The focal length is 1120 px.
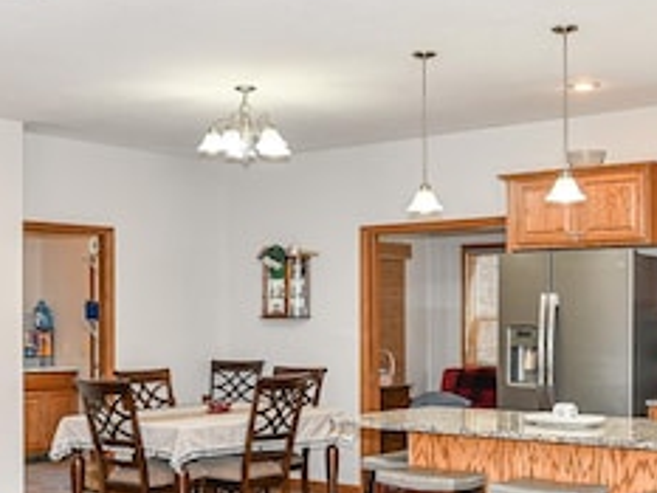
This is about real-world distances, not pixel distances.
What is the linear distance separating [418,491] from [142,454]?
7.04ft

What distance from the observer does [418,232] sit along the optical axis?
28.1 feet

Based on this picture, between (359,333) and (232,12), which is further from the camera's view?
(359,333)

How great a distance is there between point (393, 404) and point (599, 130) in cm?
393

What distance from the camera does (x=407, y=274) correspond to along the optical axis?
11.1 metres

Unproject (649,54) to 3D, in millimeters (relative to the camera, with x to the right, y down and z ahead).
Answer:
(1607, -953, 5673)

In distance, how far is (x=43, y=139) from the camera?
8.17 metres

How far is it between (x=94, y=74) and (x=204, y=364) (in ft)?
12.3

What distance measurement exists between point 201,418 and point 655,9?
3669 millimetres

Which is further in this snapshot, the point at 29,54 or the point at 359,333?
the point at 359,333

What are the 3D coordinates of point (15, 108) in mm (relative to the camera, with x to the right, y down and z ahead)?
(-1957, -856, 7072)

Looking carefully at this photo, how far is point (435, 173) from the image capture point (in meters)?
8.20

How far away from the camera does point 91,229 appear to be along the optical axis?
27.9ft

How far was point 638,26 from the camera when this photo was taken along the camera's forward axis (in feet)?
16.8

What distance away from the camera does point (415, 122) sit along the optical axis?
25.1 ft

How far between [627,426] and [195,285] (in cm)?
494

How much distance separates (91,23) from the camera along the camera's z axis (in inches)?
198

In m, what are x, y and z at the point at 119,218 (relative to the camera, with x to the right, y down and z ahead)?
(-1.61, -0.21, 8.70)

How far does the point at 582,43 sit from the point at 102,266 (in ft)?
14.7

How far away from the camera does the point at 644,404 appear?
6430 mm

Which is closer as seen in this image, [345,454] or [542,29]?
[542,29]
